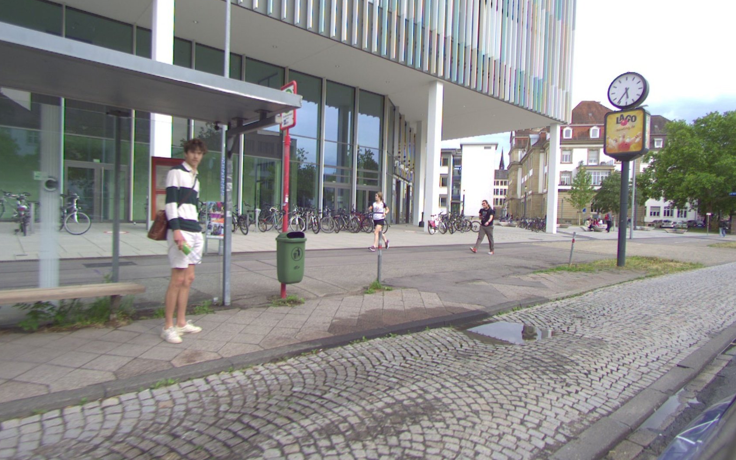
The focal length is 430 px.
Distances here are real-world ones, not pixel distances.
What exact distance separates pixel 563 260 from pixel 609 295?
5.05 meters

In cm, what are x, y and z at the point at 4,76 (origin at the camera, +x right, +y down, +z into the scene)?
(-340, -138, 382)

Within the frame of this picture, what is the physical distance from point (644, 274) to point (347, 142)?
55.2 ft

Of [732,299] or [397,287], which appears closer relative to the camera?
[397,287]

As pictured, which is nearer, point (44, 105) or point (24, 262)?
point (44, 105)

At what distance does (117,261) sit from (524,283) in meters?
7.44

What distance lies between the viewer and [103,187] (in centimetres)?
463

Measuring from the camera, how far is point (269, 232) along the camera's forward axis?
16.3 metres

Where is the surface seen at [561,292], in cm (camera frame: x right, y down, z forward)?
(359, 112, 826)

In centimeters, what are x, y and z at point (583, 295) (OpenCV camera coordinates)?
(414, 122, 858)

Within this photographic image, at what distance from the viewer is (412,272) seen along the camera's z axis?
921 cm

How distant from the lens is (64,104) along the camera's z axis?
4398 millimetres

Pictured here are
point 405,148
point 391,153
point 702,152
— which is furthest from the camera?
point 702,152

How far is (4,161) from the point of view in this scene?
1432 cm

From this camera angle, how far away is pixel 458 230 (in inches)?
997

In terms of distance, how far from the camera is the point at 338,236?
16.5 metres

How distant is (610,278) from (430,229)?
45.3 ft

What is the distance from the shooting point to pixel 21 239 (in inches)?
401

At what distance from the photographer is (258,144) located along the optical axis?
2096cm

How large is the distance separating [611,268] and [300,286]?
911cm

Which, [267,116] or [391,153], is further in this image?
[391,153]

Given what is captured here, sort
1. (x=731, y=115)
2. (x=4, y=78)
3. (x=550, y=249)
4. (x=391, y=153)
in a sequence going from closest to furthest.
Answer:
(x=4, y=78), (x=550, y=249), (x=391, y=153), (x=731, y=115)

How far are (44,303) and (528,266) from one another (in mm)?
10340
